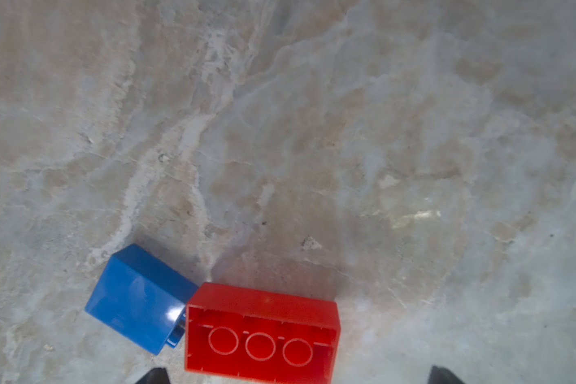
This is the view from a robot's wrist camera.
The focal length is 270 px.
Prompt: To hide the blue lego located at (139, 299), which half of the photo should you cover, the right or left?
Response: left

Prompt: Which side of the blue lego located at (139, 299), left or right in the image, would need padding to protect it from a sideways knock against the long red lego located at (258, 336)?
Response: right

